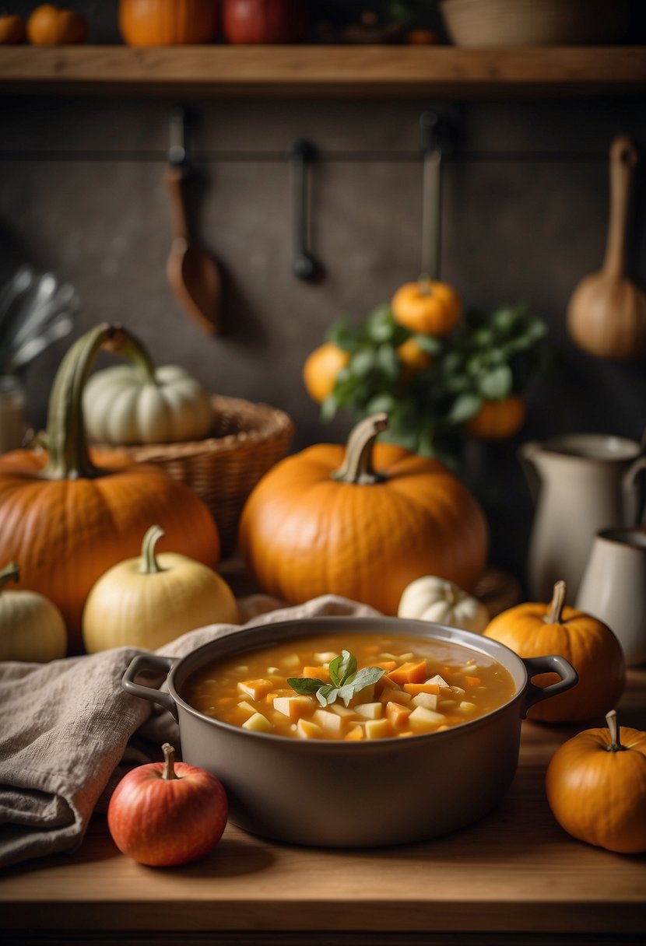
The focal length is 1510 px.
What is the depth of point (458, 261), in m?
1.860
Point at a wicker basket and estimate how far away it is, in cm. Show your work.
Pixel: (225, 458)
Edge pixels: (187, 485), (288, 415)
Apparent size = sqrt((288 - 187)**2 + (485 - 415)**2) = 123 px
Actual size ~ 13.2 cm
Distance = focal length * actual size / apparent size = 1510 * 13.2 / 123 = 162.0 cm
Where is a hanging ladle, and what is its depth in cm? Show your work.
Pixel: (184, 250)
Edge pixels: (172, 110), (205, 331)
Apparent size = sqrt((205 - 172)**2 + (331 - 110)**2) = 223 px
Actual size ~ 27.5 cm
Distance = focal length * actual size / apparent size = 1510 * 27.5 / 223 = 186.2 cm
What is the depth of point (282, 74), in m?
1.614
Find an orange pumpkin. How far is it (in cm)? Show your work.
Pixel: (360, 523)
Edge pixels: (241, 525), (486, 521)
Apparent size = sqrt((486 - 241)**2 + (525 - 521)**2) = 245 px
Actual size ~ 23.8 cm
Distance = focal length * actual size / apparent size = 1510 * 23.8 / 245 = 146.7 cm
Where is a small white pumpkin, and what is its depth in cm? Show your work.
Pixel: (154, 599)
Edge pixels: (82, 620), (226, 583)
Apparent size = sqrt((226 - 82)**2 + (620 - 583)**2) = 149 px
Actual size ~ 13.2 cm
Distance = focal length * actual size / apparent size = 1510 * 13.2 / 149 = 133.8 cm
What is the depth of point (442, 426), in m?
1.768
